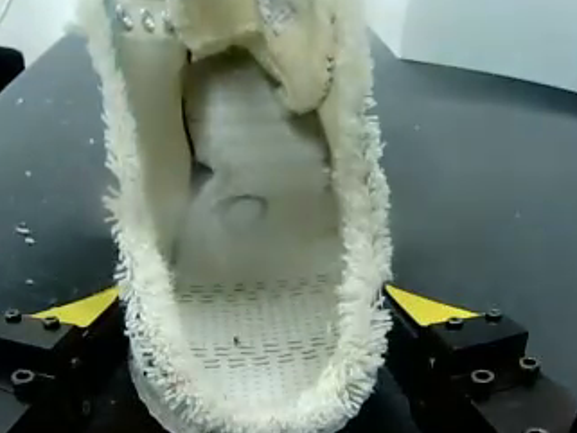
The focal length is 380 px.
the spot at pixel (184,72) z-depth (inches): 5.3
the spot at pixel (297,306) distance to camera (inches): 4.7
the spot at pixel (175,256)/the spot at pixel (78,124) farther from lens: spot at pixel (78,124)
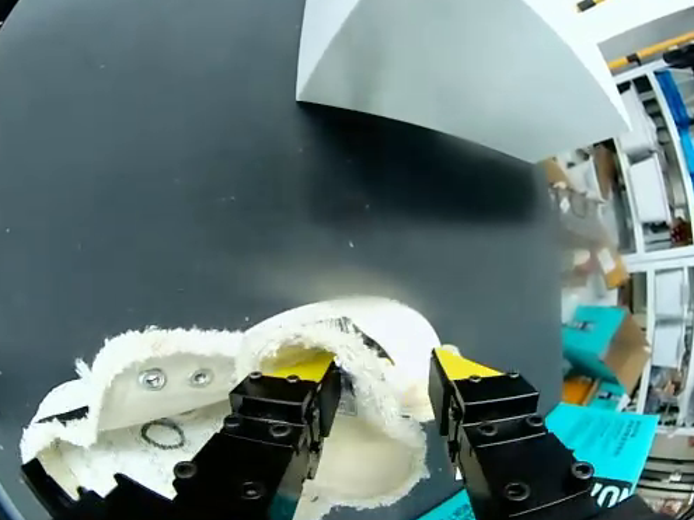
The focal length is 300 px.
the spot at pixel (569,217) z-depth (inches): 45.3
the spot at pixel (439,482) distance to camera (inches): 8.1
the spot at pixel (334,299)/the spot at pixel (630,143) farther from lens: spot at pixel (630,143)
